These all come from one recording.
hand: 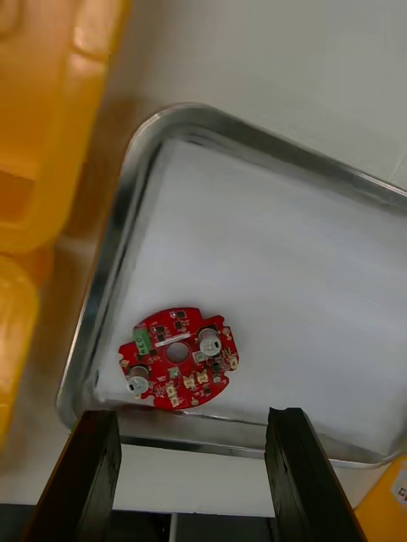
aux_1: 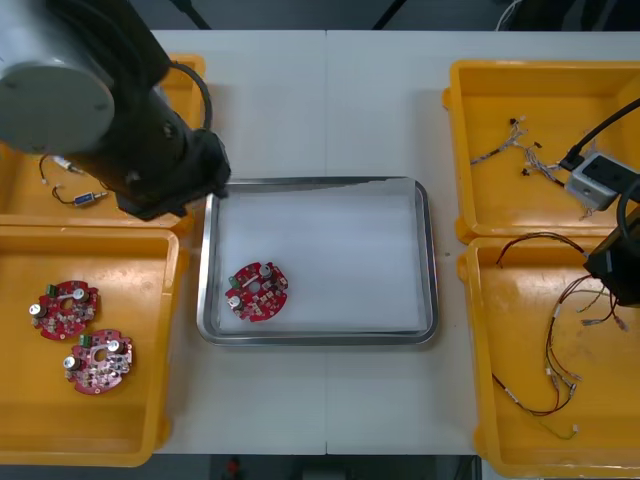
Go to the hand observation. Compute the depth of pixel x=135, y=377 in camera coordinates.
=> 25.1 centimeters.
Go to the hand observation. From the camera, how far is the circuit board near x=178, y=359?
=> 27.0 centimeters.
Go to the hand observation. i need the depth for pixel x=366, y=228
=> 25.6 centimeters.
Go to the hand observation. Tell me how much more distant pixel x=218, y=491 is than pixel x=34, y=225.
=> 21.8 centimeters.
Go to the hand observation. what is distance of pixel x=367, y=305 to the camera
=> 28.7 centimeters.
